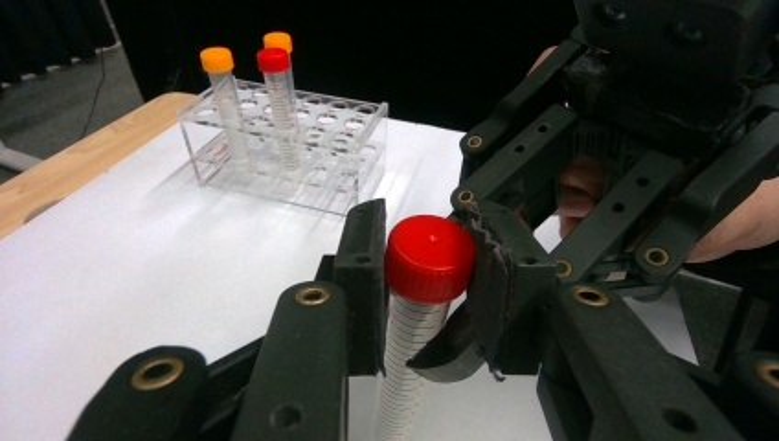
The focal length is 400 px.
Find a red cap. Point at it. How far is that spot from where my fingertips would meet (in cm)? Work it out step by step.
Where the fingertips would meet: pixel (423, 247), depth: about 11.4 cm
Red cap: pixel (430, 250), depth: about 9.4 cm
Forward = object depth - fingertip depth = 9.4 - 11.4 = -2.0 cm
Right of the fingertips: about 0.0 cm
Down from the fingertips: about -0.1 cm
Distance = sqrt(forward^2 + right^2 + down^2) = sqrt((-2.0)^2 + 0.0^2 + (-0.1)^2) = 2.0 cm
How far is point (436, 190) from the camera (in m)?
0.376
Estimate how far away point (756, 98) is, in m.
0.108
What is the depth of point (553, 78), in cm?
14.0
